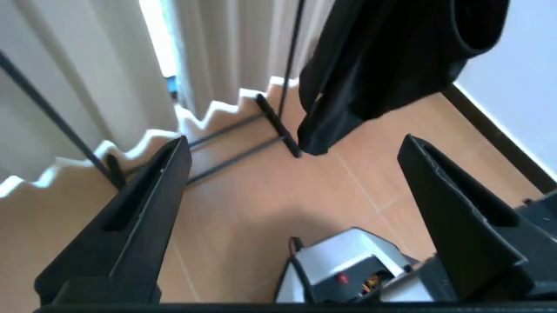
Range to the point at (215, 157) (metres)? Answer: around 1.354 m
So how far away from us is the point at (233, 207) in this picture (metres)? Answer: around 1.251 m
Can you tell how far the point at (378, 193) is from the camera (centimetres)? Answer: around 134.7 cm
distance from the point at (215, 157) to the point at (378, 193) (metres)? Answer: around 0.782 m
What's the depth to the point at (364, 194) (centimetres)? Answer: around 133.7 cm
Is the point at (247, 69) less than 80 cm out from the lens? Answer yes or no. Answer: no
